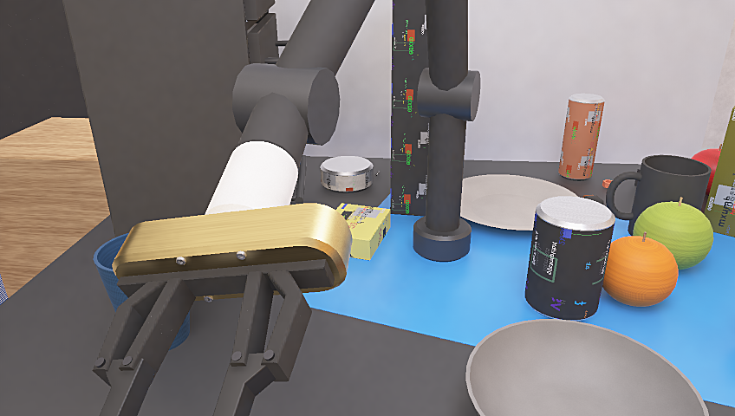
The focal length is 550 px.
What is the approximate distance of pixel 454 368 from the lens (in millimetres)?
497

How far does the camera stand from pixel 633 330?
0.54 metres

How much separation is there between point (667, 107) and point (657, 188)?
1.399ft

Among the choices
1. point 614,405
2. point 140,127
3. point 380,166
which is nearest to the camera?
point 614,405

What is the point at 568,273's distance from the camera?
53.1 cm

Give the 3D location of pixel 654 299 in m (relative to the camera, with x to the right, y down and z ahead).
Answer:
(0.287, 0.091, 0.551)

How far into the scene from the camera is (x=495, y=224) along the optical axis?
0.73 m

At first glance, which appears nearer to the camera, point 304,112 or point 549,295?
point 304,112

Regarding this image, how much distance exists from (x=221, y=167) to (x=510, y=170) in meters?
0.52

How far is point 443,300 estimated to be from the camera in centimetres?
59.4

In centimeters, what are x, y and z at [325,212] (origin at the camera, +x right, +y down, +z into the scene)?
(-2.1, 0.2, 27.8)

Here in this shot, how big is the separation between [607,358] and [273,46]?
0.56m

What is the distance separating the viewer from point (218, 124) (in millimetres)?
624

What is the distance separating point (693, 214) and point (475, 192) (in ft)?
0.99

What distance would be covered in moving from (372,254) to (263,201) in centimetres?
38.5

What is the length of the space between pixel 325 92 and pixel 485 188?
1.678ft

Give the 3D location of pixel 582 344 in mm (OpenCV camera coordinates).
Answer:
(189, 120, 484)

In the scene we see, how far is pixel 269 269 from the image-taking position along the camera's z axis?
0.27 metres

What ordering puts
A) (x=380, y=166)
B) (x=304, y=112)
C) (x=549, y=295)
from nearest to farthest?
(x=304, y=112) → (x=549, y=295) → (x=380, y=166)

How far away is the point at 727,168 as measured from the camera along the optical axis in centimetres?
69.8

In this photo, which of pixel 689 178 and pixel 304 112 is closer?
pixel 304 112

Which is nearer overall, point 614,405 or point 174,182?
point 614,405

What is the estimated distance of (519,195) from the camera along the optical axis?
841 millimetres
